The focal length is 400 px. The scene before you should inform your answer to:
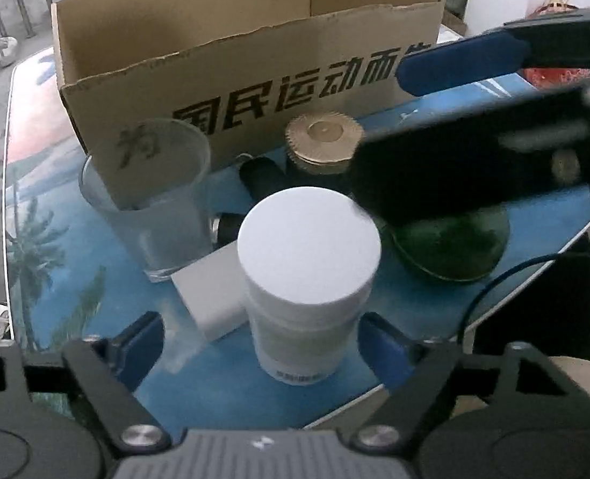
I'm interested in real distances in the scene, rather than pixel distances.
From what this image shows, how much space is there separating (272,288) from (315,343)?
0.040 metres

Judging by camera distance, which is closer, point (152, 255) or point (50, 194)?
point (152, 255)

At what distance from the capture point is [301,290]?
0.131m

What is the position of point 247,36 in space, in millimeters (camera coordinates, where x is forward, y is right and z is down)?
(224, -27, -126)

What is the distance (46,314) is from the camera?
0.231 m

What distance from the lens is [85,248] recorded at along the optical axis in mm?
264

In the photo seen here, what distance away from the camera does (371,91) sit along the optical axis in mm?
326

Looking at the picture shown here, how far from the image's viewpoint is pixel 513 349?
0.090 meters

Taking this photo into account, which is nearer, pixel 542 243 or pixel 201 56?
pixel 201 56

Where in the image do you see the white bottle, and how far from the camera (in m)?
(307, 275), 0.134 m

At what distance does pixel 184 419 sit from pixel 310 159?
17.7 centimetres

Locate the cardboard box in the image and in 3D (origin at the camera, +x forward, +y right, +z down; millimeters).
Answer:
(252, 58), at (240, -26, -117)

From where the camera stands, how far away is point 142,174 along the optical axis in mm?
266

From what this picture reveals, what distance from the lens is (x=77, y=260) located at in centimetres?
25.8

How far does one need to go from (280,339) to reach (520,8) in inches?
58.77

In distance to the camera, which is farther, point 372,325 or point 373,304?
point 373,304

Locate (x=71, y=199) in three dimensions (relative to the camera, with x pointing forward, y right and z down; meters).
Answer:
(0.291, -0.183, -0.032)

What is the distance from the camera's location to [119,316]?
0.235 meters

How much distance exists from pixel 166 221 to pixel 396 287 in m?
0.147
